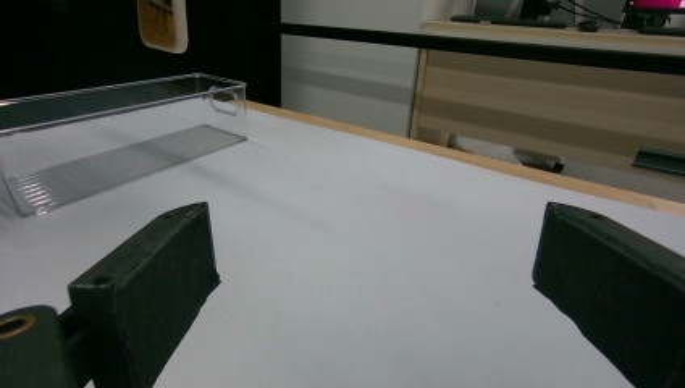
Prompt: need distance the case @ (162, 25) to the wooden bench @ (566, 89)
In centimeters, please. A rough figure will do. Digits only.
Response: 132

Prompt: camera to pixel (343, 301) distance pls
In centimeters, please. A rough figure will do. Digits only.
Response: 22

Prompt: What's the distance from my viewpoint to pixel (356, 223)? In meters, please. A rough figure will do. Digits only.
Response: 0.30

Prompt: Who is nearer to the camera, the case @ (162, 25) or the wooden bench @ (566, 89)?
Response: case

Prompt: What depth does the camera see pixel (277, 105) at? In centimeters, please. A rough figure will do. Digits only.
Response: 168

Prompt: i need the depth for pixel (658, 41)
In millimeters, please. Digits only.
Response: 1025

